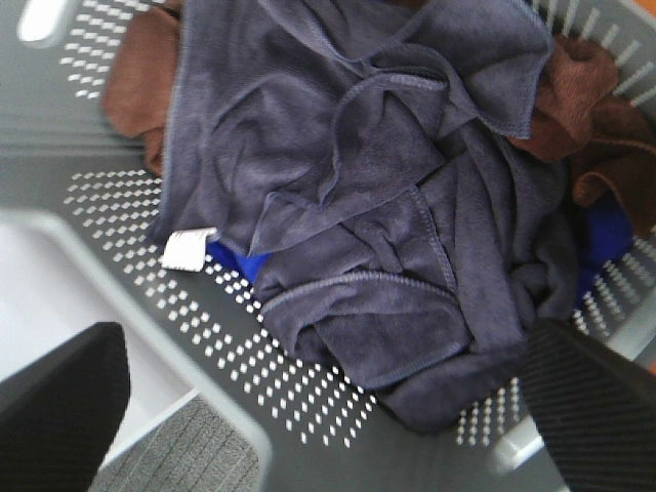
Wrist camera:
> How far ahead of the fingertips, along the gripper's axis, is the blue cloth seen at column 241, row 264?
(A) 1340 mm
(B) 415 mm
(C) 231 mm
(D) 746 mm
(C)
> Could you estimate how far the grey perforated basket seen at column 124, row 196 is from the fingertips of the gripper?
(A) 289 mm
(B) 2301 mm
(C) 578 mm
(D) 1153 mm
(A)
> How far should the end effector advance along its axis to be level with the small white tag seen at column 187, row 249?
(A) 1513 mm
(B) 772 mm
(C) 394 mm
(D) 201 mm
(D)
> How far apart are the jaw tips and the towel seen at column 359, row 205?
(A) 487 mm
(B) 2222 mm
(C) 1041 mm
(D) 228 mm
(D)
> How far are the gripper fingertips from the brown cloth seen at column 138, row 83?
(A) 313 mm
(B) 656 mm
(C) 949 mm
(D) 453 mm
(A)
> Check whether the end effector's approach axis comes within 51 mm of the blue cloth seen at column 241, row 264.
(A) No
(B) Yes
(A)
